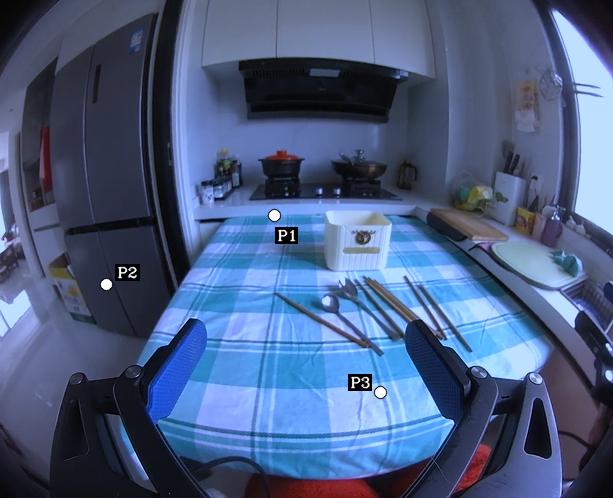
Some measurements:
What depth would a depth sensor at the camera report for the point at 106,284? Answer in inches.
about 40.4 inches
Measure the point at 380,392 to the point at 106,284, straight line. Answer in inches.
about 58.2 inches
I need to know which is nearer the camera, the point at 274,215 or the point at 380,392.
the point at 380,392
